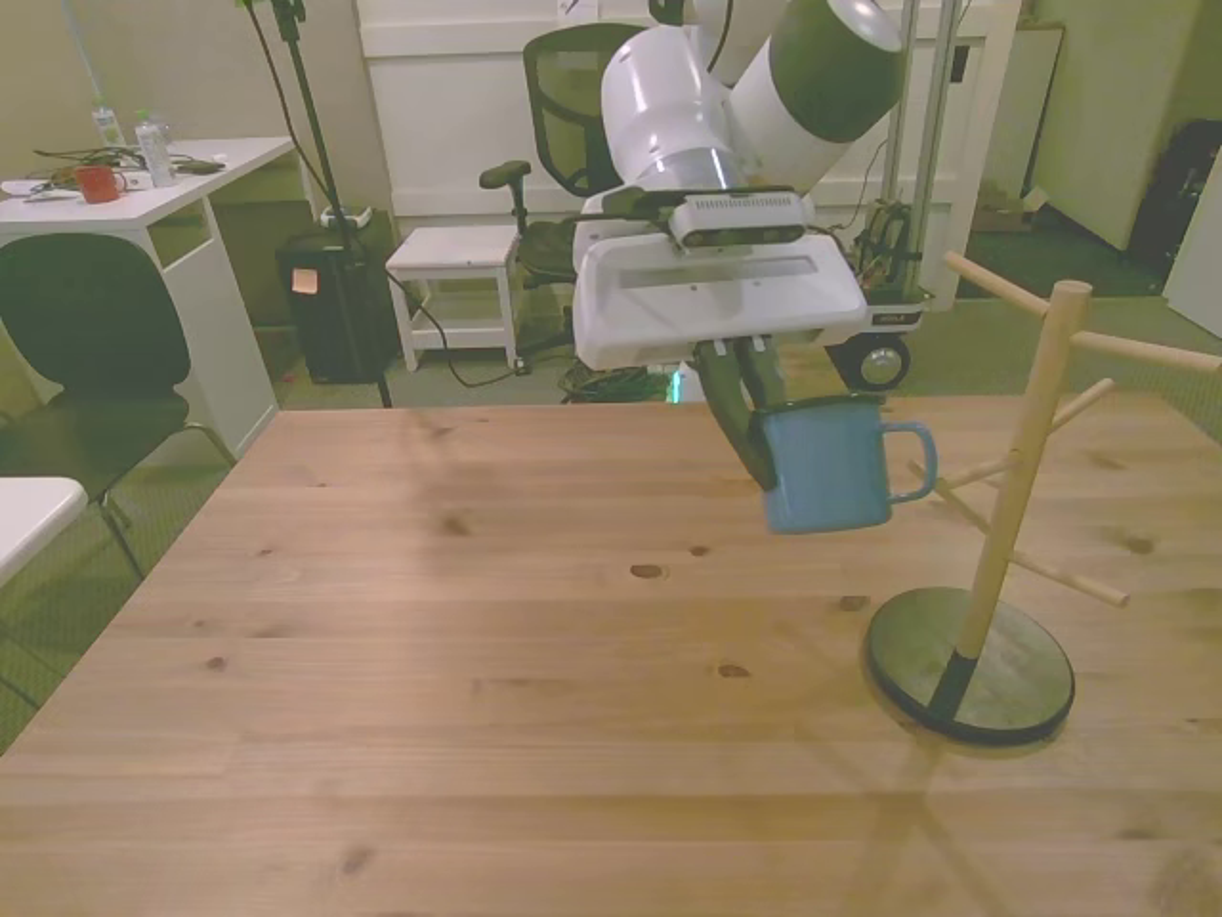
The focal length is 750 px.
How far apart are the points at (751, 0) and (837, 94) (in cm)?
22.9
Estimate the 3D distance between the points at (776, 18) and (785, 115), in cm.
21.8
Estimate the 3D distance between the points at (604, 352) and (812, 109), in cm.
21.9
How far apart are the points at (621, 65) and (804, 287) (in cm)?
21.0
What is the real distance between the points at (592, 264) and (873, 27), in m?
0.239
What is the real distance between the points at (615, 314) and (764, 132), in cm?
18.7
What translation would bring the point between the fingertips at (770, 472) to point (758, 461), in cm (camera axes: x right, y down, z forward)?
-0.9, -0.7, -0.8
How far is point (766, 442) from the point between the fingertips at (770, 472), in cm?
2.0
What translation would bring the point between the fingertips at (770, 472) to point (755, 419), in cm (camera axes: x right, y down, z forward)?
-1.0, -3.4, -0.1
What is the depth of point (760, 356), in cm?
49.2
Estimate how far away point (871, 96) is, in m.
0.495
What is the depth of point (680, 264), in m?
0.501
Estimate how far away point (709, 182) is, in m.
0.494
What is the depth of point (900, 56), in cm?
49.6
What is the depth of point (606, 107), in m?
0.552
